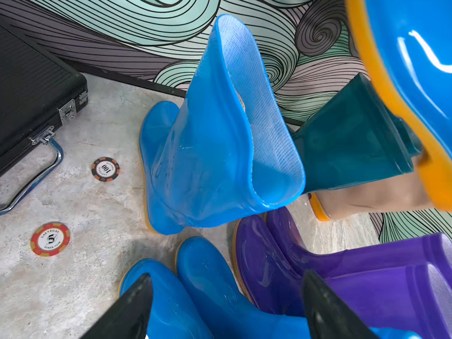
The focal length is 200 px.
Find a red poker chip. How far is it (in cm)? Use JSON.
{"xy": [52, 236], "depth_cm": 26.7}
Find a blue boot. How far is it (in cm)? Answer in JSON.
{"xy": [244, 174], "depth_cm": 13.4}
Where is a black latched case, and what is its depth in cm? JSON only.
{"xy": [14, 91], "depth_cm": 25.8}
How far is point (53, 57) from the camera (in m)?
0.299
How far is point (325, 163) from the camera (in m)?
0.366
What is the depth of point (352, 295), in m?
0.229
